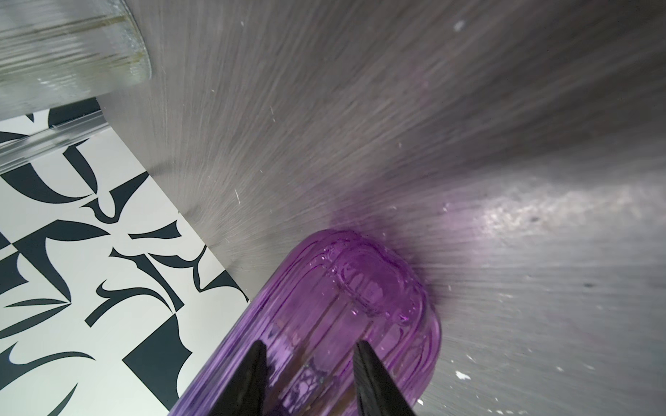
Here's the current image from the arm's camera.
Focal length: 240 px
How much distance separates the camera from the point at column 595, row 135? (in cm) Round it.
The depth is 7 centimetres.
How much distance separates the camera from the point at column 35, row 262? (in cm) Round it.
The depth is 46 centimetres.
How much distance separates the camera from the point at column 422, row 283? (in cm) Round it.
The depth is 14 centimetres.
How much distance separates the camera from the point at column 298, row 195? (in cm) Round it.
The depth is 18 centimetres.
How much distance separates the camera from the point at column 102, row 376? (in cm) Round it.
The depth is 50 centimetres.
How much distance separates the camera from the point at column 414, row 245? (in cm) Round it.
The depth is 13 centimetres.
